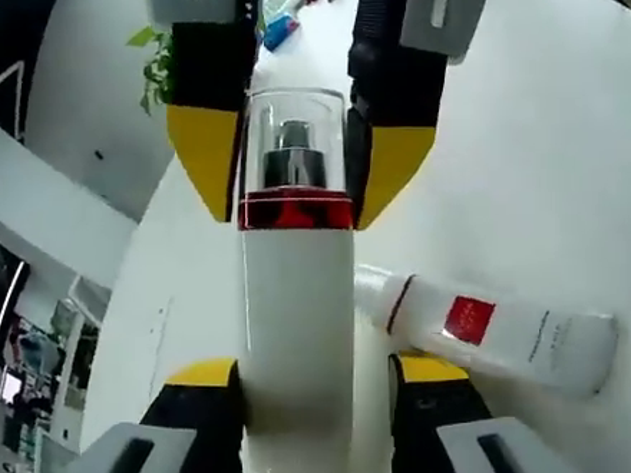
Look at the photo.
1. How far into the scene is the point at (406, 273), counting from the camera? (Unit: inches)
6.0 in
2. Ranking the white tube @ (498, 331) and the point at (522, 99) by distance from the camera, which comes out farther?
the point at (522, 99)
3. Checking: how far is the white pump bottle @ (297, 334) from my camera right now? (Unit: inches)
3.5 in
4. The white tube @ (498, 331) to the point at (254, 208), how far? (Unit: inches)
3.6 in
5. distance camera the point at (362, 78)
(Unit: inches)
3.2 in
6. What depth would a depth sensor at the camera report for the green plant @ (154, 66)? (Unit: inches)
23.3 in
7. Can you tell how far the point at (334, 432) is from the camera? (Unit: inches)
3.4 in
